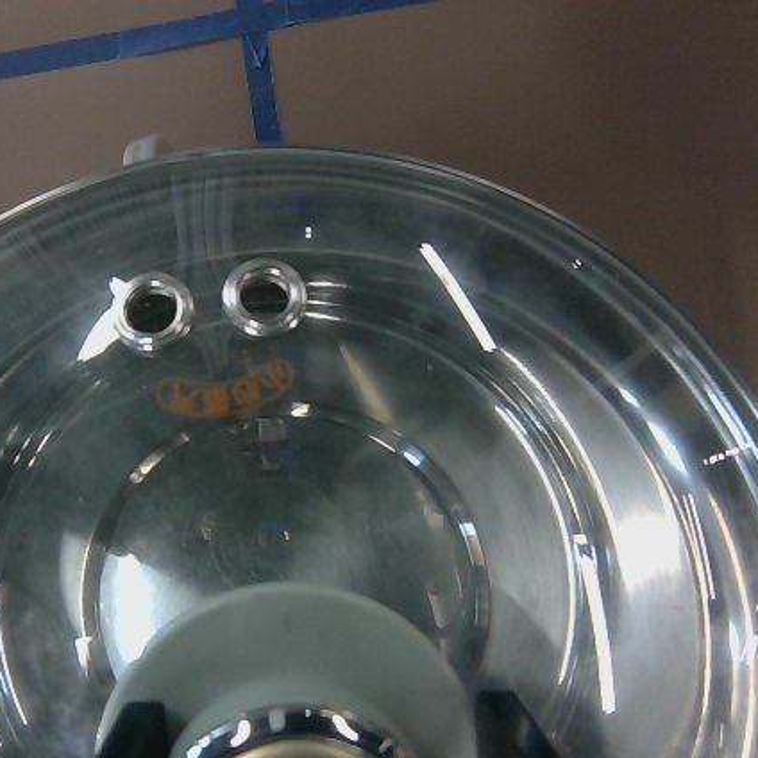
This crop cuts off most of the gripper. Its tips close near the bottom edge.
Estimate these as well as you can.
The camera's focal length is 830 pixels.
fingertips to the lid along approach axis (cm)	8.3
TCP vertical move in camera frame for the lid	up
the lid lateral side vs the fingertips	left
